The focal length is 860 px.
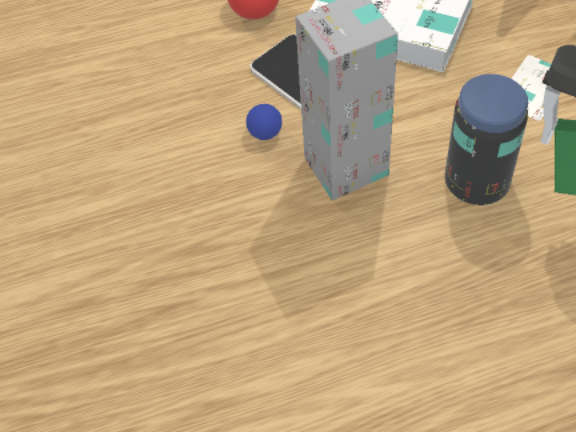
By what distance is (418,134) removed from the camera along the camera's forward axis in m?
0.943

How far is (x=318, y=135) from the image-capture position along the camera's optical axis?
847 mm

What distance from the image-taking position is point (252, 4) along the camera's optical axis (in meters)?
1.012

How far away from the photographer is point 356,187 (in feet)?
2.960

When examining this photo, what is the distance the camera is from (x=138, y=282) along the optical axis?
0.861 metres

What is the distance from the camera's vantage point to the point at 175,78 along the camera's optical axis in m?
1.008

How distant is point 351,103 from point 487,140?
0.131 m

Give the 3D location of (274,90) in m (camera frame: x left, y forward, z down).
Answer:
(0.016, 0.989, -0.145)

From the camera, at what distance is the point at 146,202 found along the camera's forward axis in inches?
35.94

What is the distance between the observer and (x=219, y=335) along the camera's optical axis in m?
0.825

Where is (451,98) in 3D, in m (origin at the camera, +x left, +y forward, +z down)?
(-0.185, 0.968, -0.133)

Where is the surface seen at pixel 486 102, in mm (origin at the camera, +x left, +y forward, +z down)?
(-183, 789, -105)

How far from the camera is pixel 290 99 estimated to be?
3.192 feet
